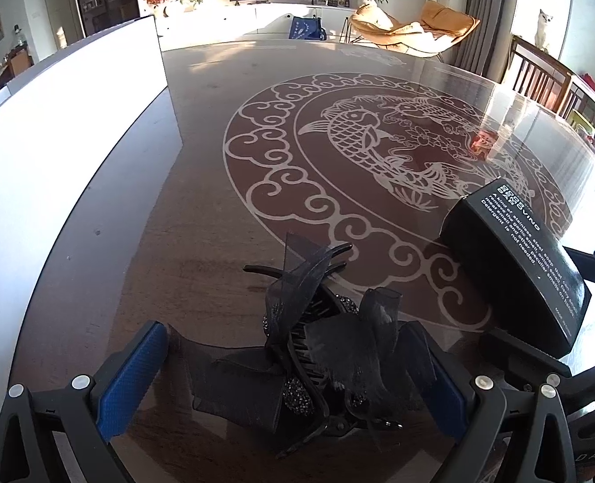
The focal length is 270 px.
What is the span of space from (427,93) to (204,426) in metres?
0.404

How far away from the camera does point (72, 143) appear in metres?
0.142

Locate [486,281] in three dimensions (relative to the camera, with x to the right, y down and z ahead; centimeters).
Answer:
(10.6, 2.2, 12.5)

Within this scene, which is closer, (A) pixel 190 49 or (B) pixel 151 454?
(B) pixel 151 454

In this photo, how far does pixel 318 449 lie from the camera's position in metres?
0.088

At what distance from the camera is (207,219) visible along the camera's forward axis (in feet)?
0.504

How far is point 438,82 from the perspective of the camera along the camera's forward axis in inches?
13.21

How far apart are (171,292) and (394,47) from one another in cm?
190.6

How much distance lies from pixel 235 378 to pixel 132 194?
149 mm

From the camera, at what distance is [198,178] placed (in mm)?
175

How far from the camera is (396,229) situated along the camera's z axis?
0.155 m

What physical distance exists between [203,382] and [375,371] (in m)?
0.060

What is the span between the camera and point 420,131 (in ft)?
0.747

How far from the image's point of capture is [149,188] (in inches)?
6.63

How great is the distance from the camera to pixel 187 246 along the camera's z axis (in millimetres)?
142

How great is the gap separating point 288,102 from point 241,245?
173 millimetres

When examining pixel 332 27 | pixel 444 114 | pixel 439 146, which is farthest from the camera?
pixel 332 27

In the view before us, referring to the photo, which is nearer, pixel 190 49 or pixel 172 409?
pixel 172 409

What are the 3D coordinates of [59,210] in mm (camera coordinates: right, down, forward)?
(-168, -24, 139)

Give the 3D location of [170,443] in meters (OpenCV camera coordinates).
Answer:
(-0.052, 0.086, 0.083)

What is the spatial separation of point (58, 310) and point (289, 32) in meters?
2.851

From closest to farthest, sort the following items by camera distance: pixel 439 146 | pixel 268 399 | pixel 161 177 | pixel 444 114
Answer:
1. pixel 268 399
2. pixel 161 177
3. pixel 439 146
4. pixel 444 114

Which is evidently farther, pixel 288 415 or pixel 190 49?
pixel 190 49
